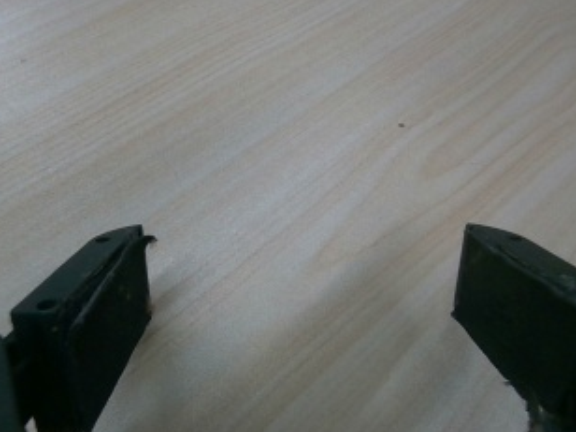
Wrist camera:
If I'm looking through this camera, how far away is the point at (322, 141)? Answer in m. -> 0.139 m
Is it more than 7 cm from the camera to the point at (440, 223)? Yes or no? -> Yes
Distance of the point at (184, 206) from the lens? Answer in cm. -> 12.1 cm
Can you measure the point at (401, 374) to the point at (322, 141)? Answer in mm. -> 76 mm
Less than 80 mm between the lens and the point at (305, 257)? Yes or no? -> No
